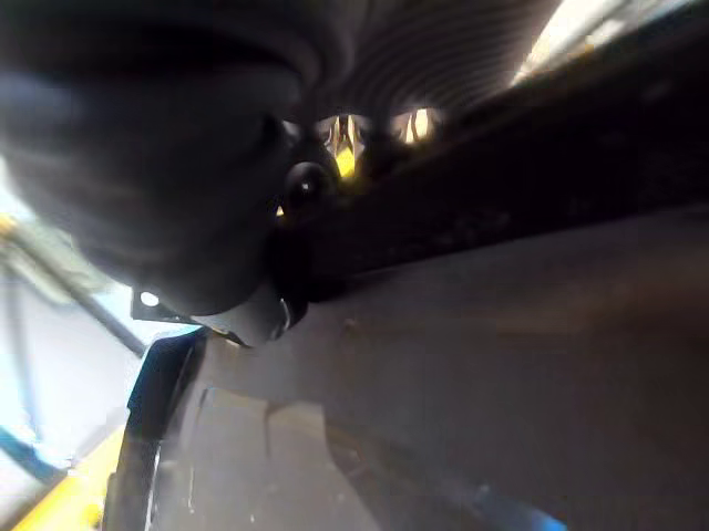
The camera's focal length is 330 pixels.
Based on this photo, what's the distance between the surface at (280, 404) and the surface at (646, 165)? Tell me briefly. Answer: About 14.3 cm, straight-line.
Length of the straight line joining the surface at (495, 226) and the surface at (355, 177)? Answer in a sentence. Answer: That's roughly 3.3 cm.
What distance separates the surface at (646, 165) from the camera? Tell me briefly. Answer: 4.8 cm from the camera.
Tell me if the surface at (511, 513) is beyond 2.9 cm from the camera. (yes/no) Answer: yes
